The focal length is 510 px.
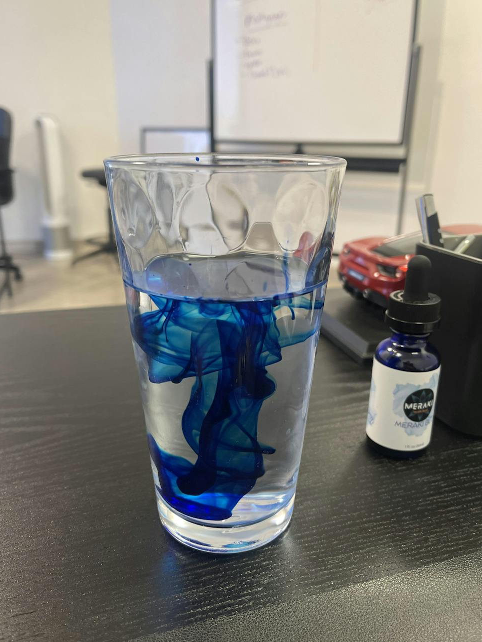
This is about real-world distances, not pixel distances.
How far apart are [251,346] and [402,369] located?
0.44 feet

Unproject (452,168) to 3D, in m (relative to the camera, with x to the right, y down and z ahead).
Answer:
(0.76, -0.55, 1.85)

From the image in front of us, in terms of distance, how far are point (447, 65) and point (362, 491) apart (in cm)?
191

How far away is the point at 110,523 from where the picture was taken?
0.28 meters

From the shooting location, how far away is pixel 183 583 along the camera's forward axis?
24cm

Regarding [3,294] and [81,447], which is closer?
[81,447]

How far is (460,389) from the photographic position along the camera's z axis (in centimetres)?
36

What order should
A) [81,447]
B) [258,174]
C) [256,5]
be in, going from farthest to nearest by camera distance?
[256,5] → [81,447] → [258,174]

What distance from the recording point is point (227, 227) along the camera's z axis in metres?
0.23

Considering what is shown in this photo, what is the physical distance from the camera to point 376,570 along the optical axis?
25 cm

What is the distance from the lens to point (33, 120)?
2.65 metres

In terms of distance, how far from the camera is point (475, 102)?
5.70ft

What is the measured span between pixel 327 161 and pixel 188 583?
204 millimetres

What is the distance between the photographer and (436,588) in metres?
0.24

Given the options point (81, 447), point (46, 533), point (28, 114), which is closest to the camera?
point (46, 533)

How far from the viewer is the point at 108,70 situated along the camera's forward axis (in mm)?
2668

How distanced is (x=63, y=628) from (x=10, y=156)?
278 cm

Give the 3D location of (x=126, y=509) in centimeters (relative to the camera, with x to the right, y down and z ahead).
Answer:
(-6, 11, 29)

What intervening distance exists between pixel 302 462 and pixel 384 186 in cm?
196

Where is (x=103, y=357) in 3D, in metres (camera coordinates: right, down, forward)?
(-0.13, 0.04, 0.49)

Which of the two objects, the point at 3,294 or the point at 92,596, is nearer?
the point at 92,596

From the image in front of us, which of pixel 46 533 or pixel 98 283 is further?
pixel 98 283

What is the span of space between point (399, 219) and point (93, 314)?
1.66m
